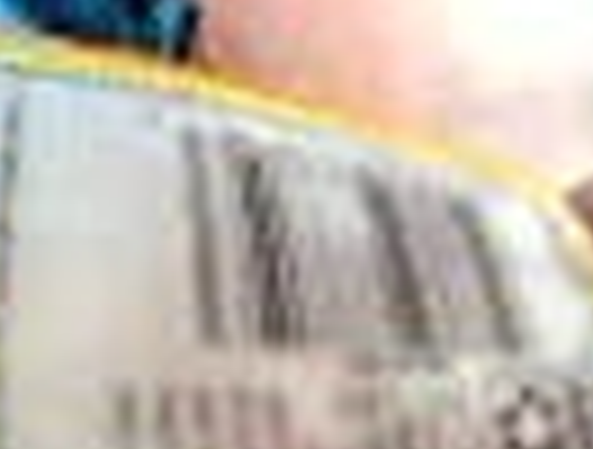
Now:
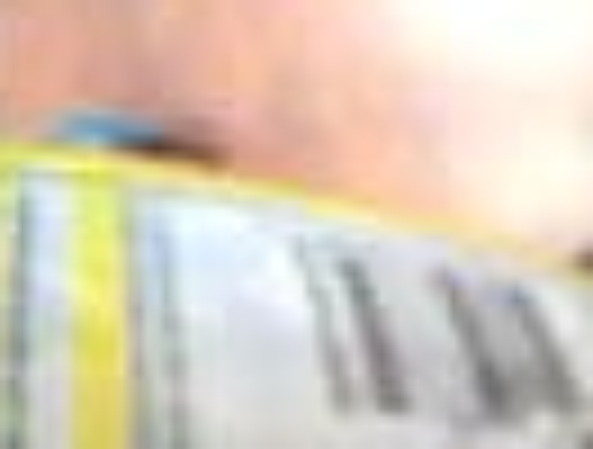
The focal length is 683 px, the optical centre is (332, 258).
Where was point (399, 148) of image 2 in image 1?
out of view
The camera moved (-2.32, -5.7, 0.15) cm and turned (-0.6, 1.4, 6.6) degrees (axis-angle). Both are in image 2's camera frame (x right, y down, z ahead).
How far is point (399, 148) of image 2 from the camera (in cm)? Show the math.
Match in image 1: out of view, so can't triangulate
Estimated depth: about 13.5 cm
